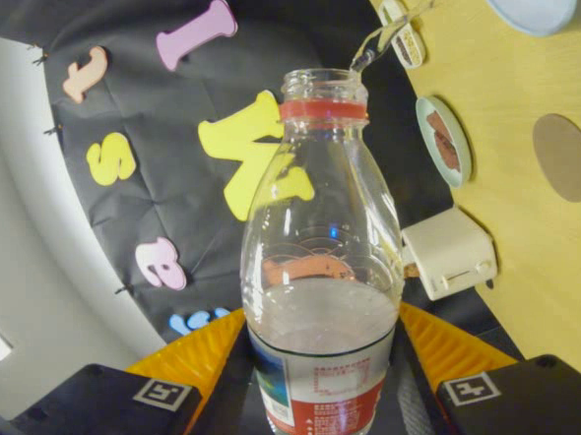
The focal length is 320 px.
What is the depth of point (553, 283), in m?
0.318
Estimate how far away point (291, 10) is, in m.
0.788
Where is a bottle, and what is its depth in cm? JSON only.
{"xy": [320, 260], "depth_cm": 9.9}
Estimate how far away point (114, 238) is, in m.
1.171
